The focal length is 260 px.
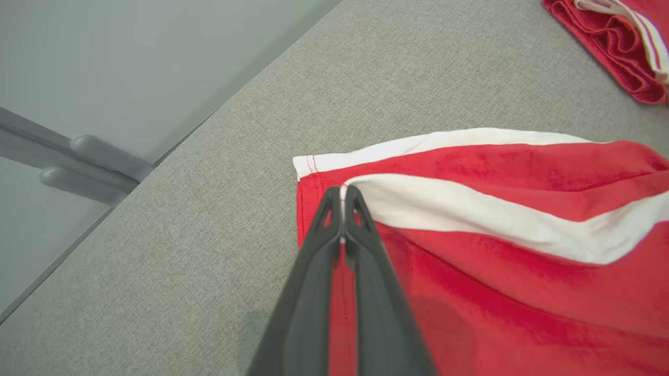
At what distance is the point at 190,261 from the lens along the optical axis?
0.640ft

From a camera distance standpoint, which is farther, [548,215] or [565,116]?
[565,116]

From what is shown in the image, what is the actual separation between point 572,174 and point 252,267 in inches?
9.22

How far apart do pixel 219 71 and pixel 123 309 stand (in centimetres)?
45.2

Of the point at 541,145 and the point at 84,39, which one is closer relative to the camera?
the point at 541,145

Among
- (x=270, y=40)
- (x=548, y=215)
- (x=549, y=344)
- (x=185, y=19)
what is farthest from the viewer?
(x=270, y=40)

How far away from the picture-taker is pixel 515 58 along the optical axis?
0.218 metres

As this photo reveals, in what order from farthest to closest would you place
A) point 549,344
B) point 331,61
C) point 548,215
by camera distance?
point 331,61, point 548,215, point 549,344

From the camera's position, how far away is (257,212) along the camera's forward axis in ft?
0.654

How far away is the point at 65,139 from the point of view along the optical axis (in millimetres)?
378

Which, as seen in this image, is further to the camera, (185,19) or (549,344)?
(185,19)

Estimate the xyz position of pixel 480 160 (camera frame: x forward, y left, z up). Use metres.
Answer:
(0.185, -0.106, 0.013)

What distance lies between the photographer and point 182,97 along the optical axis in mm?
483

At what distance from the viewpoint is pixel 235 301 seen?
0.590 feet

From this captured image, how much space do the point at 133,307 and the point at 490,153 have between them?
0.970 feet

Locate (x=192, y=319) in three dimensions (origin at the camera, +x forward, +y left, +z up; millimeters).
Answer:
(180, 104, -103)

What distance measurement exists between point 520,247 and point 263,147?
198mm

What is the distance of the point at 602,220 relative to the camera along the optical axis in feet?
0.488

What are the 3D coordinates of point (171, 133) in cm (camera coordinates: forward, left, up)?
(51.6, 33.8, 9.4)

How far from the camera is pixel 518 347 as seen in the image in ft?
0.426

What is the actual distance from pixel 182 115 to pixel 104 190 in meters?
0.201

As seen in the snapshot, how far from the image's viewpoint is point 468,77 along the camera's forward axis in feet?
0.711

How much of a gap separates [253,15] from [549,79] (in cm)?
49.3
